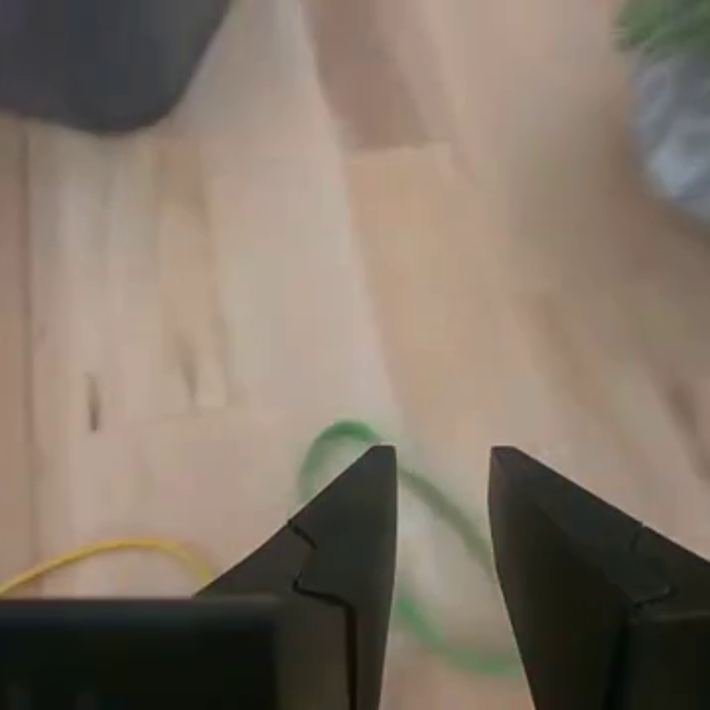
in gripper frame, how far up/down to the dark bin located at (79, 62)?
The gripper should go 75 millimetres up.
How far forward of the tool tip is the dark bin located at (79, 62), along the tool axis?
About 144 millimetres along the axis.
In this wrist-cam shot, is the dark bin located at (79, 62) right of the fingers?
No
